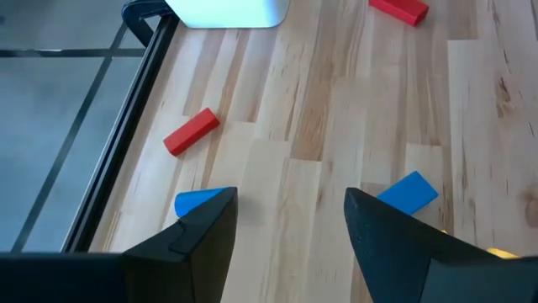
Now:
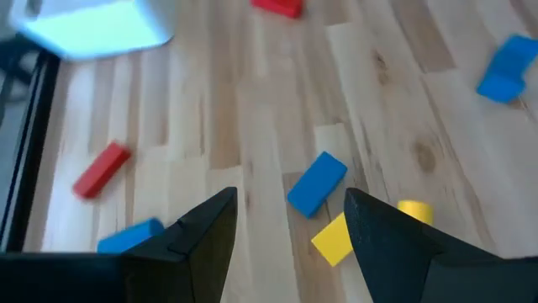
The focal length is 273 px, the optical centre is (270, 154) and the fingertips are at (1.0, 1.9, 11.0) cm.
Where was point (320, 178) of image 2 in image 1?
[404, 197]
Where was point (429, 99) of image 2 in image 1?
out of view
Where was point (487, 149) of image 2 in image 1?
out of view
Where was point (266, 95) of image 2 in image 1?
[363, 98]
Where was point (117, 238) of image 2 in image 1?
[189, 196]
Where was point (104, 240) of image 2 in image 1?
[180, 195]
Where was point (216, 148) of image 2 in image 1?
[300, 138]
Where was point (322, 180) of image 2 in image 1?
[405, 200]
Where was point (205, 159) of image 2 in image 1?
[287, 146]
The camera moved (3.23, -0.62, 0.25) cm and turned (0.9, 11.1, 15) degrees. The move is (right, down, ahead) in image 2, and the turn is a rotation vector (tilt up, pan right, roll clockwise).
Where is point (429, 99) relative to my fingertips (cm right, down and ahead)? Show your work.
Same point in image 1: out of view, so can't triangulate
Depth ~ 30.2 cm
Right of the camera = (x - centre x) * depth / focal length = (429 - 270) * 30.2 / 273 = 17.6 cm
Down from the camera = (y - centre y) * depth / focal length = (99 - 154) * 30.2 / 273 = -6.1 cm
From the fingertips = (right, down, depth) - fingertips = (17.6, -6.1, 30.2) - (1.0, 1.9, 11.0) = (16.6, -8.0, 19.2) cm
Would closing now pinch that exact spot? no
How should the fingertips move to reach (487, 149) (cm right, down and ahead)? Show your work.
Same point in image 1: out of view, so can't triangulate
Depth ~ 27.3 cm
Right of the camera ~ 22.0 cm
Down from the camera ~ -0.5 cm
From the fingertips = (right, down, depth) - fingertips = (22.0, -0.5, 27.3) - (1.0, 1.9, 11.0) = (21.0, -2.4, 16.3) cm
Would closing now pinch that exact spot? no
